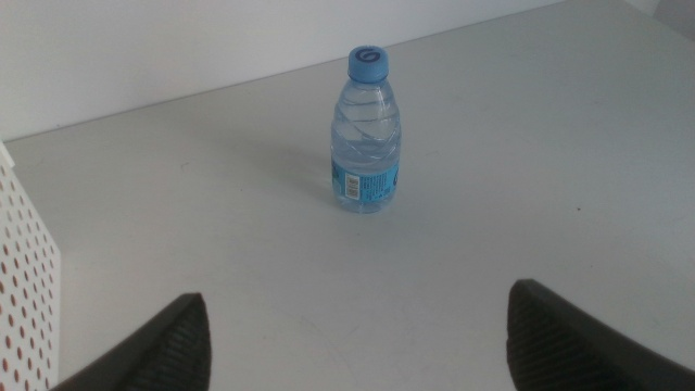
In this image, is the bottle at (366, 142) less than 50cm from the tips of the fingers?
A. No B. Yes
B
